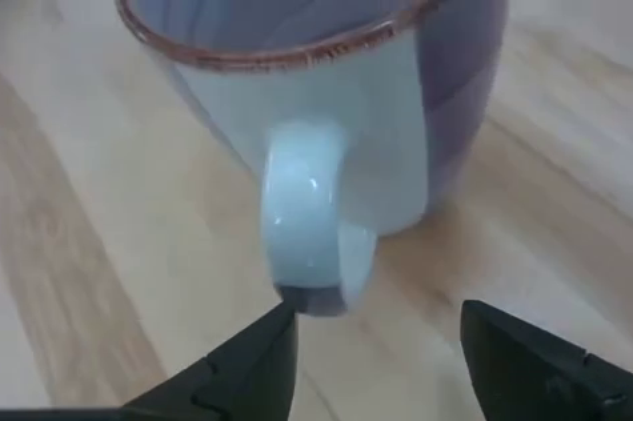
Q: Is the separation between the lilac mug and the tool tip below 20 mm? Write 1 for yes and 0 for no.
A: 0
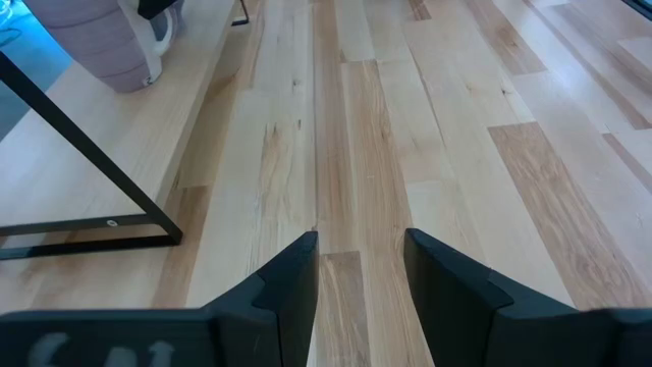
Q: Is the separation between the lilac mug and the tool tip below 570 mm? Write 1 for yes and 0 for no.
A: 1
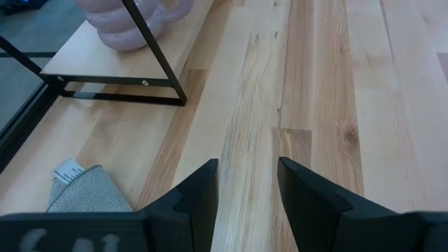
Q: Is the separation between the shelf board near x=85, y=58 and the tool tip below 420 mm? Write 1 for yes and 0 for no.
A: 1
